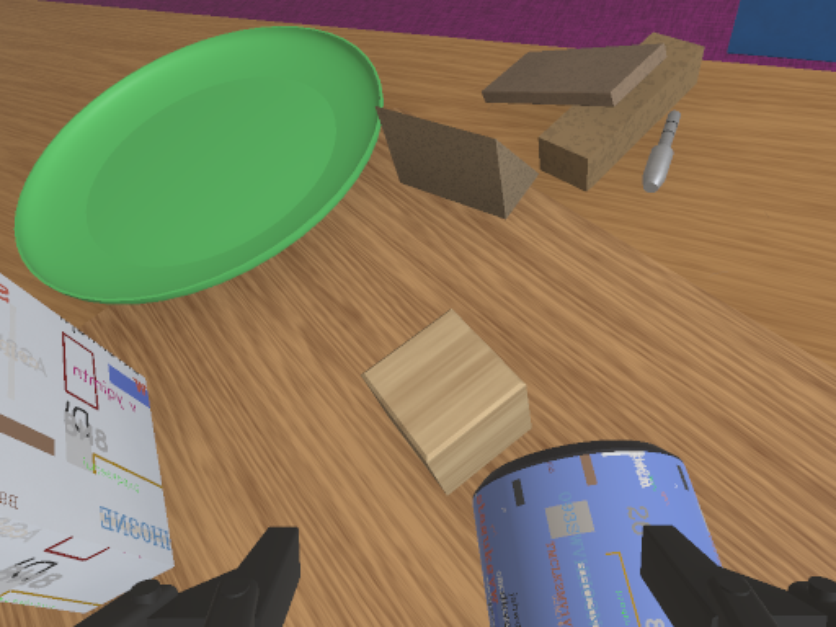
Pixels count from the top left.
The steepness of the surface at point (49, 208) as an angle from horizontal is 20 deg.
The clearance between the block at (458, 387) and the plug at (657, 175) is 12.5 cm.
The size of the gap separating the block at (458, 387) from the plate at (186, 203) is 10.6 cm.
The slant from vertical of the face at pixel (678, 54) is 90 deg.
